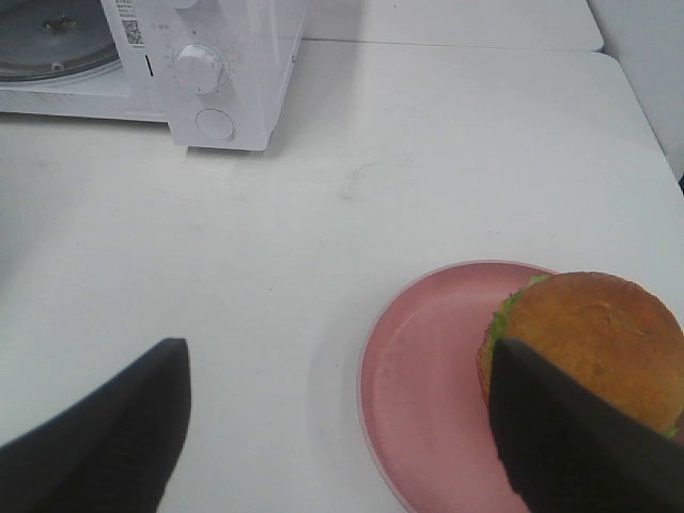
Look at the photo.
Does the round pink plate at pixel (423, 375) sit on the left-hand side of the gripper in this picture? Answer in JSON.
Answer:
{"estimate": false}
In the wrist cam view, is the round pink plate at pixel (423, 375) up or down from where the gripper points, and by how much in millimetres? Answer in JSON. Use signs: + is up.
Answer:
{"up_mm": -154}
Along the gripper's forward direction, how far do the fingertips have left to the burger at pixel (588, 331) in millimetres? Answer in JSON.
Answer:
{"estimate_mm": 156}
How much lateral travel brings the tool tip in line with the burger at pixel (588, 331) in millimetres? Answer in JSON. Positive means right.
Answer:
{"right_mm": 140}
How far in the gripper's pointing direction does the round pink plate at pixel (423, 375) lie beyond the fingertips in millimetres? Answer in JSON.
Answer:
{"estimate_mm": 214}
